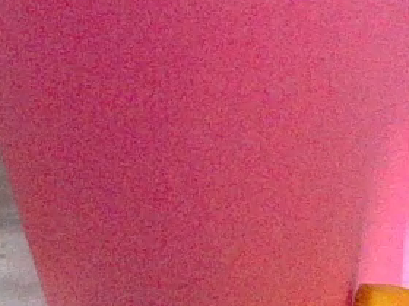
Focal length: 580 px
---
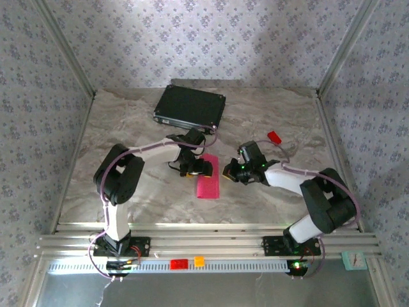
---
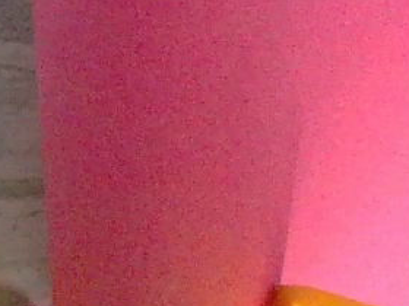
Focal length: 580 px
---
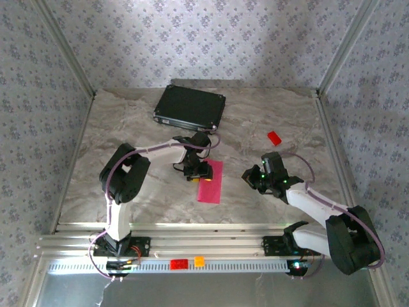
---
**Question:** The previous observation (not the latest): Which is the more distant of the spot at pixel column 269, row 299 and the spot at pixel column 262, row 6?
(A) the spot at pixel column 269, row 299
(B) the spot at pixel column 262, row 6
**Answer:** A

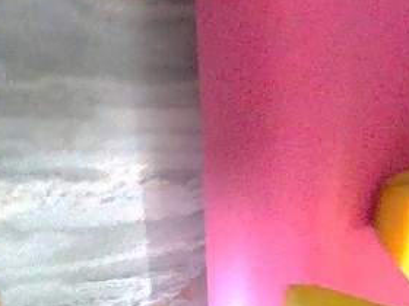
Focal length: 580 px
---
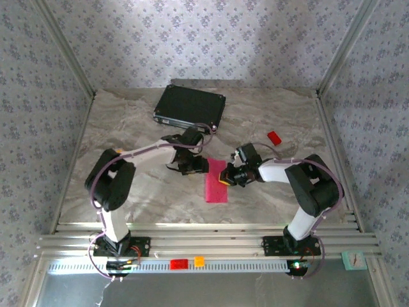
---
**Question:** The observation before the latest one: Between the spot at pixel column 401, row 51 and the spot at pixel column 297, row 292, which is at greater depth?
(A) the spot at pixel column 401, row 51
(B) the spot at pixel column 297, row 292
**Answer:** A

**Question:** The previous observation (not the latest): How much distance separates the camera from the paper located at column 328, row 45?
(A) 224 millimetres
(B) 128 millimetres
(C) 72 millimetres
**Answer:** B

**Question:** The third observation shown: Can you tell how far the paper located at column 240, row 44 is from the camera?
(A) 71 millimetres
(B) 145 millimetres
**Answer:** A

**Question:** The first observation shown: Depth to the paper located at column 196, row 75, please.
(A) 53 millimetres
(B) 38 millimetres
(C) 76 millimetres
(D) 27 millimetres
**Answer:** C

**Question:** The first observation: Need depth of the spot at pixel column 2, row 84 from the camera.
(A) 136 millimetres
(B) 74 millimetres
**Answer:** B

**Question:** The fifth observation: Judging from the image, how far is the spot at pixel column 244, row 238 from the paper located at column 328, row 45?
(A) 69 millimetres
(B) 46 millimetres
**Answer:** B

